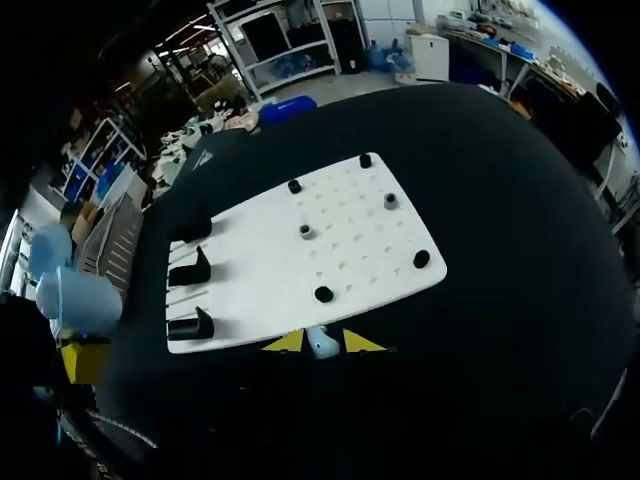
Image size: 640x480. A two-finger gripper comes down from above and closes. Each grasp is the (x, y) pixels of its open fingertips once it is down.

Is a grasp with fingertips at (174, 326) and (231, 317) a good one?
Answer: Yes

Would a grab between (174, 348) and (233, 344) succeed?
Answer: No

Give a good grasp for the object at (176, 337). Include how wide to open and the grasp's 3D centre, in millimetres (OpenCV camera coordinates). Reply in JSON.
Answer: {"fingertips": [[186, 307], [213, 355]], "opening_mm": 65, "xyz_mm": [-124, 78, 170]}

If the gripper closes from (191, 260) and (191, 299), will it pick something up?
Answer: Yes

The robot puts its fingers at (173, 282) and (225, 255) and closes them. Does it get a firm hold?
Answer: Yes

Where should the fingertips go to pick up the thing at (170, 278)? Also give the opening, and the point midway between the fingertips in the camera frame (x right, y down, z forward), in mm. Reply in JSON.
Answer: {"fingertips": [[195, 260], [195, 294]], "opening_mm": 41, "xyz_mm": [-140, 28, 198]}

